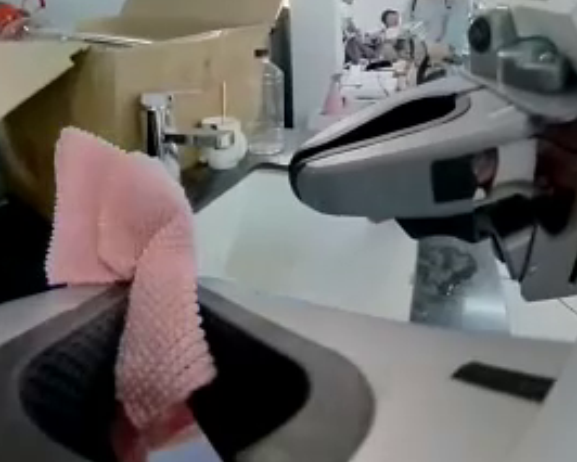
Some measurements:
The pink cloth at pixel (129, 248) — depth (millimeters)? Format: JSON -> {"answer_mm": 102}
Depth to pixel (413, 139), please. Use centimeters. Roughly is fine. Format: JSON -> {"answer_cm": 14}
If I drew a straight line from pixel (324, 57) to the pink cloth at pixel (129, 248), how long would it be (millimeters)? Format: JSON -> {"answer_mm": 1806}
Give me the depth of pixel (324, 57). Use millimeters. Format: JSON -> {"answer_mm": 1643}
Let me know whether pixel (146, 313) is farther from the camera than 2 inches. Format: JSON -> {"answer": true}
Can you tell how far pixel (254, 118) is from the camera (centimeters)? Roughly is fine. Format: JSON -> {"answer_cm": 73}
